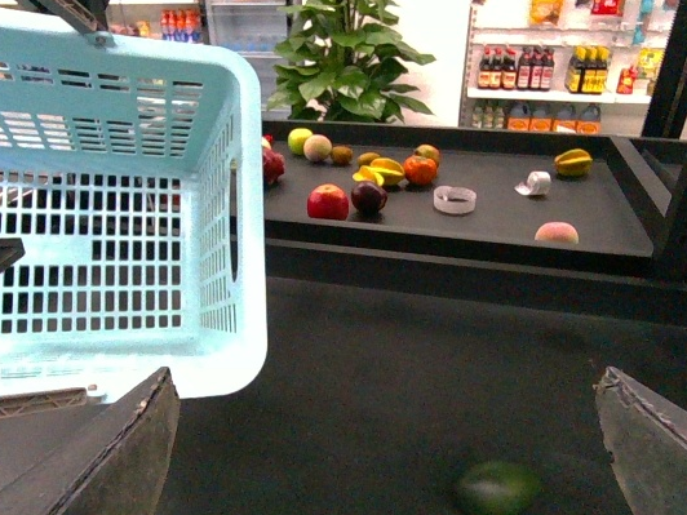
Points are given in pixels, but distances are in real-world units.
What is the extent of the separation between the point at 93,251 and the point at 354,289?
1.524ft

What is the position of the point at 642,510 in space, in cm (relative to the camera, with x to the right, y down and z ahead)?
(5.1, 4.3, 8.7)

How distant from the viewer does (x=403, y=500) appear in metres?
0.56

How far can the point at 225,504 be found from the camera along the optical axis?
1.818 feet

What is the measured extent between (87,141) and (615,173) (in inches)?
49.84

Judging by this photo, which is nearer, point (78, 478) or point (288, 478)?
point (78, 478)

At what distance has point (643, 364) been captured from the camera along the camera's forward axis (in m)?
0.73

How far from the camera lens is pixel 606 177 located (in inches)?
52.71

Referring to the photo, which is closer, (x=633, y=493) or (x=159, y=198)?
(x=633, y=493)

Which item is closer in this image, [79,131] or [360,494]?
[79,131]

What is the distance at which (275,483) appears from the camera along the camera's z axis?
576mm

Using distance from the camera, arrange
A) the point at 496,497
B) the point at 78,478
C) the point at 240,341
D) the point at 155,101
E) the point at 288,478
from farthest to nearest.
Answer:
the point at 288,478 > the point at 496,497 > the point at 155,101 > the point at 240,341 > the point at 78,478

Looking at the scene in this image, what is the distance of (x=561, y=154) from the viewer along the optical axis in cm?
147.3

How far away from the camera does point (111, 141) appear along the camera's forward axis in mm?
503

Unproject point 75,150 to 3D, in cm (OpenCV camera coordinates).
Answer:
(-26.8, -10.7, 50.8)

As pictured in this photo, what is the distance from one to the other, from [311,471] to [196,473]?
0.436 ft

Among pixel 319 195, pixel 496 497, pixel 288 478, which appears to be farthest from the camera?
pixel 319 195

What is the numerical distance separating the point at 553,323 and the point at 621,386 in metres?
0.79

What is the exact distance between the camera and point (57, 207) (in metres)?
0.55

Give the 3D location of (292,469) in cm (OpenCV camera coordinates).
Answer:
(-5.9, 24.6, 59.1)

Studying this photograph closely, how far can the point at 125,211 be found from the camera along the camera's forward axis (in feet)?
1.87

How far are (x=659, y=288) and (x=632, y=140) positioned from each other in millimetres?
815

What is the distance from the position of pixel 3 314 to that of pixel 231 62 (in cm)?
34.7
